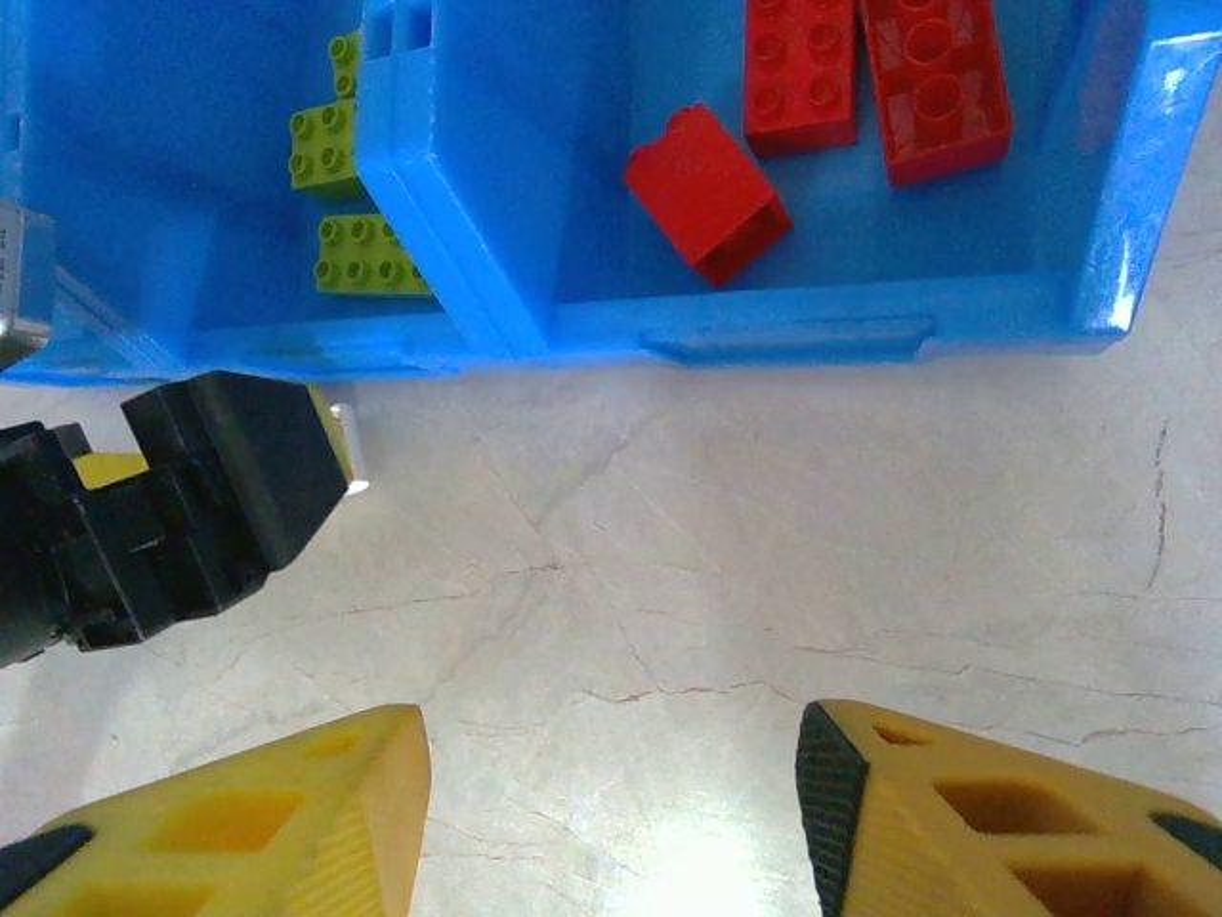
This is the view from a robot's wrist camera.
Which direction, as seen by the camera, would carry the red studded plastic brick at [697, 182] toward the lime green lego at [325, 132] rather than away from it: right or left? left
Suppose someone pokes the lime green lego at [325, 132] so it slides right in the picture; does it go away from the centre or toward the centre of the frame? toward the centre
